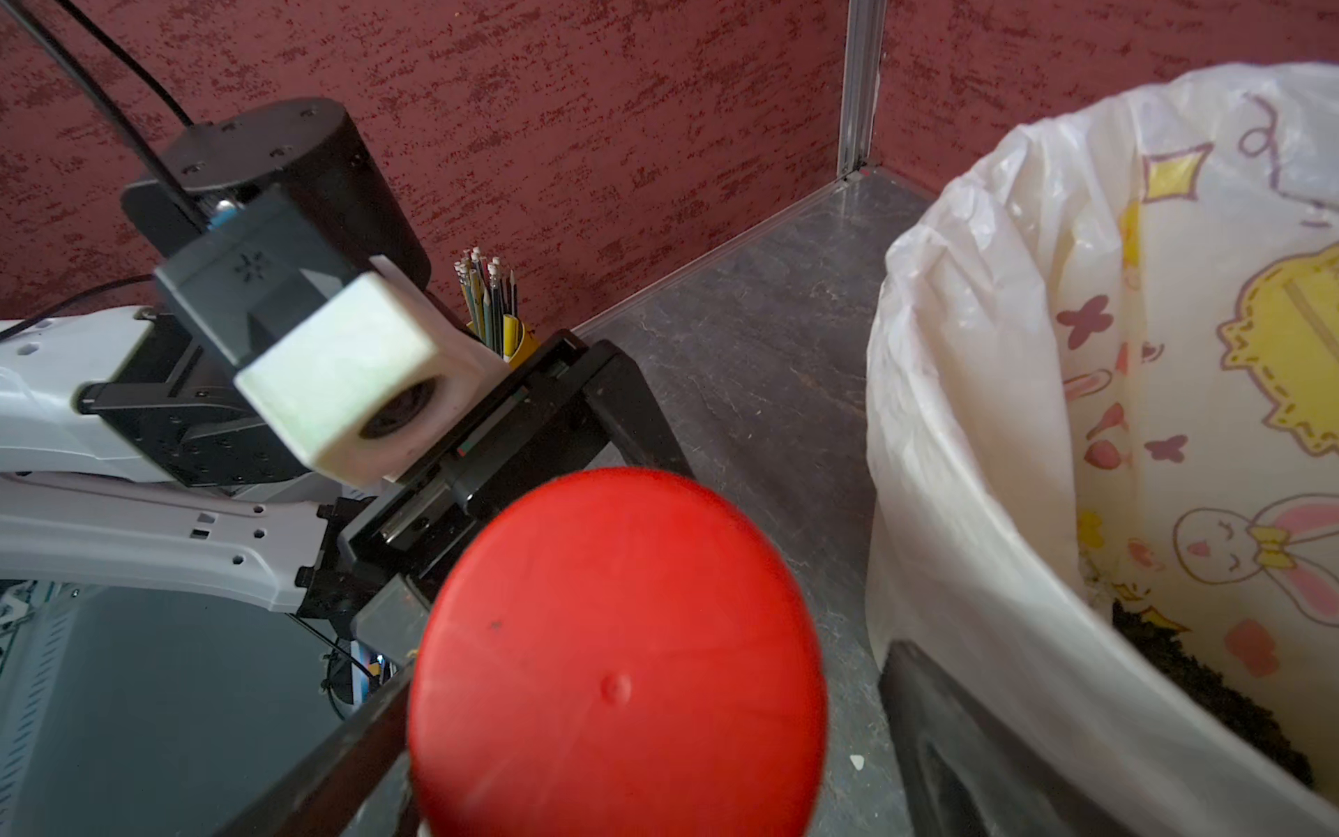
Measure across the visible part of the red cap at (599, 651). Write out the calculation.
Actual size ≈ 6.0 cm
Endpoints: (421, 653), (819, 650)
Apparent size = √((819 - 421)² + (653 - 650)²) = 398 px
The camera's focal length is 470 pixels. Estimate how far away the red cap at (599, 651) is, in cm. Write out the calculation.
Distance = focal length × actual size / apparent size = 470 × 6.0 / 398 = 7.1 cm
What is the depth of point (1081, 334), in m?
0.22
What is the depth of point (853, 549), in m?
0.41
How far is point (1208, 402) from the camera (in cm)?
21.9
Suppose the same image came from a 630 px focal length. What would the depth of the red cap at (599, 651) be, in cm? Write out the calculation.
Distance = focal length × actual size / apparent size = 630 × 6.0 / 398 = 9.5 cm
